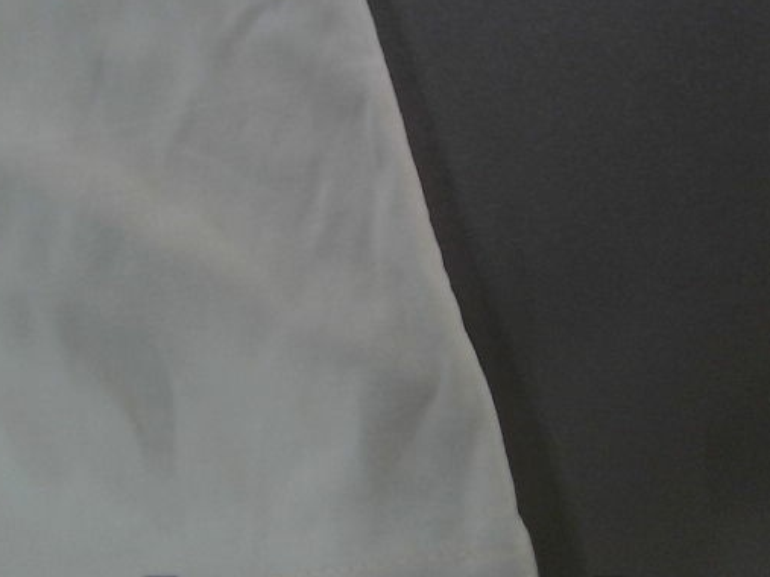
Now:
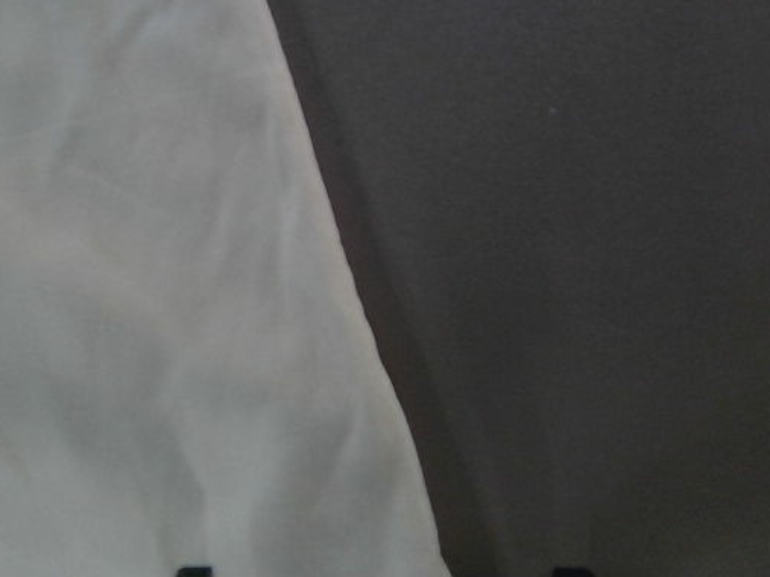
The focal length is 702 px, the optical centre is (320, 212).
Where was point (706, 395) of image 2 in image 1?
out of view
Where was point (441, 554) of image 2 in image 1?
[517, 508]
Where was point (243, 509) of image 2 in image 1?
[335, 460]
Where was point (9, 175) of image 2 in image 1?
[132, 155]
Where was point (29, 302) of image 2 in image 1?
[147, 269]
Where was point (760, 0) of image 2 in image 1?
out of view
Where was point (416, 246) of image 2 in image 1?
[499, 226]
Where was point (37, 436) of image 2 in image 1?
[150, 388]
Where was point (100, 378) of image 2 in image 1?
[209, 338]
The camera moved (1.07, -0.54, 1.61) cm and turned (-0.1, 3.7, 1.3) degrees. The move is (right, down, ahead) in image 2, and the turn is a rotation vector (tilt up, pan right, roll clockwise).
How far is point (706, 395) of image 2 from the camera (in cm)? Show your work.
In image 1: out of view, so can't triangulate
Depth ≈ 14.6 cm
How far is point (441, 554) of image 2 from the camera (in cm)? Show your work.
In image 1: (517, 508)
Lens distortion: small
With the camera's turn undone = (517, 508) rotated by (0.1, -3.7, -1.3) degrees = (475, 498)
Parallax in y = 498 - 554 = -56 px
Pixels from centre = 498 - 212 = 286 px
Depth = (focal length · move down - pixels from centre · move ahead) / parallax = (702 · (-0.54) - 286 · 1.61) / (-56) = (-379.08 - 460.46) / (-56) = -839.54 / (-56) = 15.0 cm
